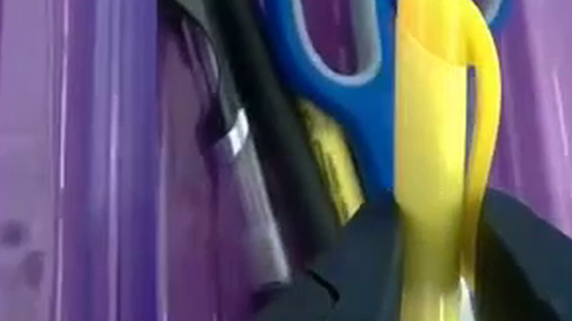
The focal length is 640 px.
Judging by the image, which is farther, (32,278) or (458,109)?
(32,278)

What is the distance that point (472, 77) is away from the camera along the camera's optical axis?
0.100 meters

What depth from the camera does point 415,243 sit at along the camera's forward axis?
97 millimetres

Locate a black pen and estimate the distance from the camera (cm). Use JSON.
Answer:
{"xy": [240, 111], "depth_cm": 15.4}

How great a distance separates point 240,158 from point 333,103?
0.084 ft

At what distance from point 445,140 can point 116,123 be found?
8.2 cm

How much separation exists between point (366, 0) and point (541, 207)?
87mm

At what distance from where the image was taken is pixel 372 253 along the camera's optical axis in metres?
0.080

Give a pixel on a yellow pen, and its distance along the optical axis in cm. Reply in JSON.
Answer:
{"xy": [441, 60], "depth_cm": 9.6}

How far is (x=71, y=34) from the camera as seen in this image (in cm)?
15.6

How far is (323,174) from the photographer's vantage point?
6.01 inches

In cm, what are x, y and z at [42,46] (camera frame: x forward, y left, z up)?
(15.4, 5.7, 2.7)

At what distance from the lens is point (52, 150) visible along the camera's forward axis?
0.151m

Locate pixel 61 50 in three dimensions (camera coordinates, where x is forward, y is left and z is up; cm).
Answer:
(15.5, 5.3, 2.6)

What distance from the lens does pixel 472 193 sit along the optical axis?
0.320 ft

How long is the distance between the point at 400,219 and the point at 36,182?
9.1 centimetres

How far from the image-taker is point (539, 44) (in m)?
0.203

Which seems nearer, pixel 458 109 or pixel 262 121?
pixel 458 109

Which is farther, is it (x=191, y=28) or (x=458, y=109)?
(x=191, y=28)
